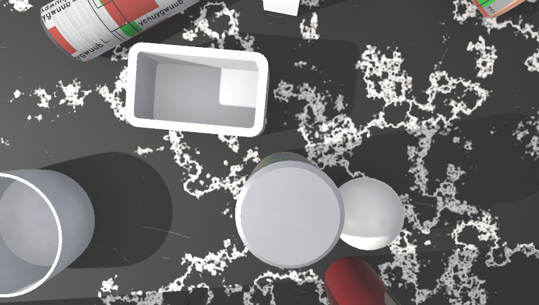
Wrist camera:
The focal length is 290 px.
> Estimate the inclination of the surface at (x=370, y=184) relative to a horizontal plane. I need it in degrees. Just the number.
65
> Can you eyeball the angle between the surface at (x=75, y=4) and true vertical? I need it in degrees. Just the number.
84
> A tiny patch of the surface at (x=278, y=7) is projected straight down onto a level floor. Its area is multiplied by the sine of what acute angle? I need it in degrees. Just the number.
0
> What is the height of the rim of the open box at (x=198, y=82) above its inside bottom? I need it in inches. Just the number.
1.6
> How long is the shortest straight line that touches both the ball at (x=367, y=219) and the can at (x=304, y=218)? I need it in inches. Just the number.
0.2
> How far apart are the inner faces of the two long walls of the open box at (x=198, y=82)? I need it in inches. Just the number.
2.3
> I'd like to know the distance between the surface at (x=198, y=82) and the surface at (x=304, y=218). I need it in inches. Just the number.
7.0
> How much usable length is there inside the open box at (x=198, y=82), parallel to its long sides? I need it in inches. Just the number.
4.2
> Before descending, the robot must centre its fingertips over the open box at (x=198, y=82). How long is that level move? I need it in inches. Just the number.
4.9
